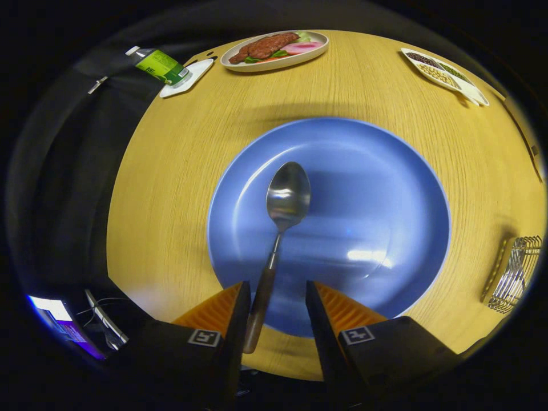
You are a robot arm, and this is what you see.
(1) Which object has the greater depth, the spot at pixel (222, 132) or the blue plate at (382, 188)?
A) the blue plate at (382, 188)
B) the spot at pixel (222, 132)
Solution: B)
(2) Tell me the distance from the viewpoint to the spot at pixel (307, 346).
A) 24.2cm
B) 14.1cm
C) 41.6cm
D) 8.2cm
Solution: B)
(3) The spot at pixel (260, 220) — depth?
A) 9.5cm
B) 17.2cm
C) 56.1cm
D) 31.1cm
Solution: B)
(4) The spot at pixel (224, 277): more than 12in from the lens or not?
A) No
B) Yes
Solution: A)
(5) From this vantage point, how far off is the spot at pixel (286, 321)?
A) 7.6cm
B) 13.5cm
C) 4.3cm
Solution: B)
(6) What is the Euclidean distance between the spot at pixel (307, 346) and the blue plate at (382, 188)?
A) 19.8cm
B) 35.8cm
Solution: A)
